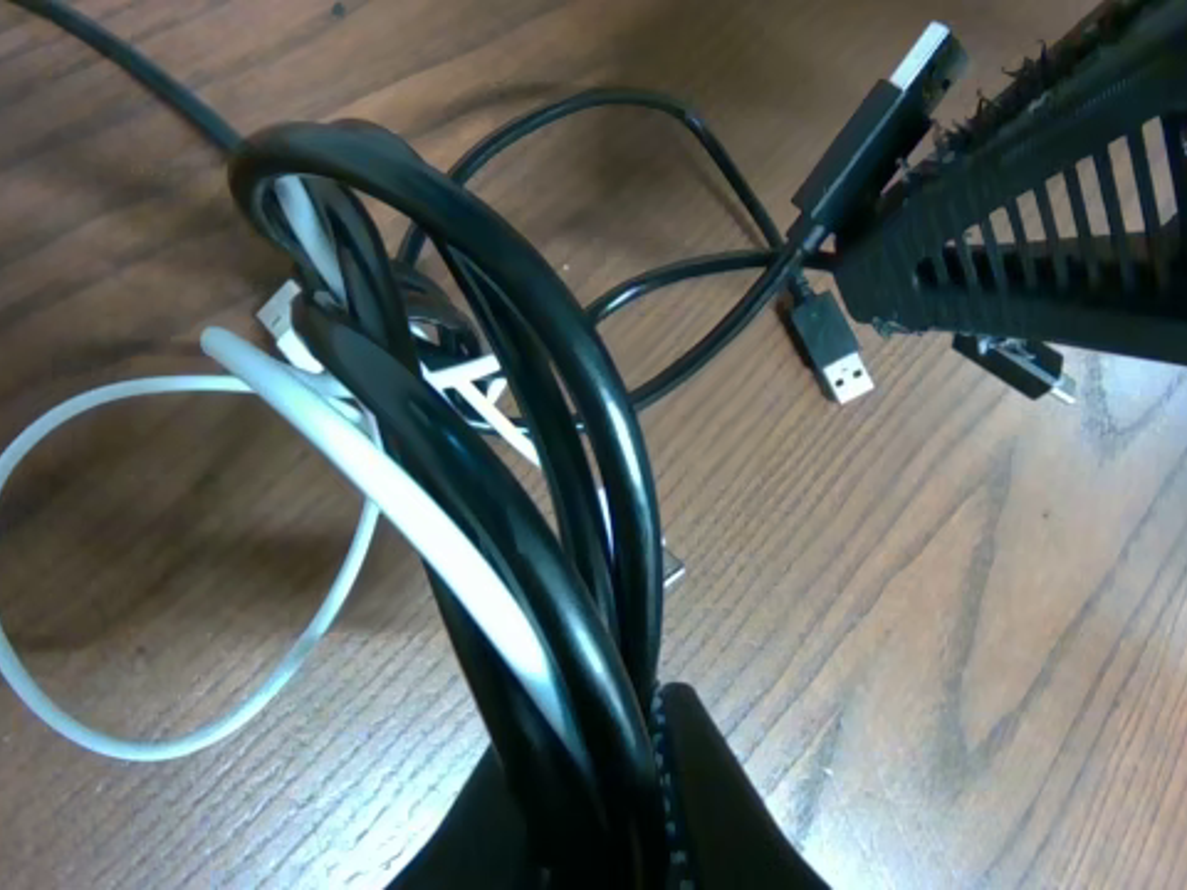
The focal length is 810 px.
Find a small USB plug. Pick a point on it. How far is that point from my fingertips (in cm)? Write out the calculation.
Where the fingertips would meet: at (603, 730), depth ≈ 9.5 cm
Small USB plug: at (822, 334), depth ≈ 24.8 cm
Ahead = object depth - fingertip depth = 24.8 - 9.5 = 15.3 cm
Right of the fingertips ≈ 6.6 cm
Down from the fingertips ≈ -6.8 cm
Straight-line distance = √(ahead² + right² + down²) = √(15.3² + 6.6² + (-6.8)²) = 18.0 cm
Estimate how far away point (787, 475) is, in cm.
24.1
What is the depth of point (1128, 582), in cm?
29.5
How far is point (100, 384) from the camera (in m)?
0.171
